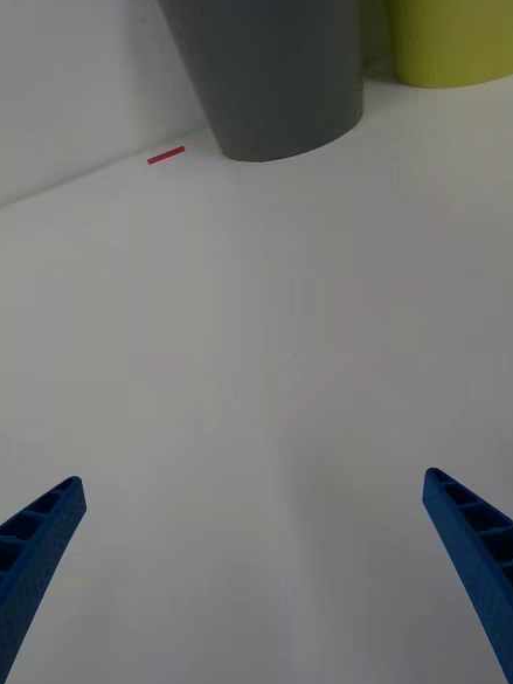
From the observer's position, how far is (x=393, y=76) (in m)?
0.519

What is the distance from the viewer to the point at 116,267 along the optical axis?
15.15 inches

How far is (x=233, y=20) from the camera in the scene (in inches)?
14.37

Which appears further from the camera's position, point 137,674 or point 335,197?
point 335,197

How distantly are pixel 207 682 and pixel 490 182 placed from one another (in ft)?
1.098

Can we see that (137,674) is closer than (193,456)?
Yes

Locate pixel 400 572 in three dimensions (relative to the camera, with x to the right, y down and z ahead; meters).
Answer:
(0.052, 0.083, 0.161)

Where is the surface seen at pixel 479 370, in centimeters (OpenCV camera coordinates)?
(10.4, 1.3, 21.3)

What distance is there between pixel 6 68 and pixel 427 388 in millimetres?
541

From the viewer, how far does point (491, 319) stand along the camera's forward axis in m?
0.233

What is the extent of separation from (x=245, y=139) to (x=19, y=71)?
0.865ft

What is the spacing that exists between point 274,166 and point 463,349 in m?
0.288

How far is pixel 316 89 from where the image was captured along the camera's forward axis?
1.342 feet

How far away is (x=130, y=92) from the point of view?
0.532 m

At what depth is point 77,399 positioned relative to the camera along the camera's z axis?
0.277 m

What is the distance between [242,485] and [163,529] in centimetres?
3.9

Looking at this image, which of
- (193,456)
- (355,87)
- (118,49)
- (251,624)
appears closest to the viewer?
(251,624)

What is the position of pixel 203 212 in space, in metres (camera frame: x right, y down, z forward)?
(-0.047, -0.115, 0.412)

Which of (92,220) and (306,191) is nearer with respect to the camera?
(306,191)

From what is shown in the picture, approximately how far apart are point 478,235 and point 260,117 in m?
0.240

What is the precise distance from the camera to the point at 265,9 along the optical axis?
35.8cm

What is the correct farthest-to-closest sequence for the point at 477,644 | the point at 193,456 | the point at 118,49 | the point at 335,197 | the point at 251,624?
the point at 118,49, the point at 335,197, the point at 193,456, the point at 251,624, the point at 477,644

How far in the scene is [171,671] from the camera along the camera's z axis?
0.157 m
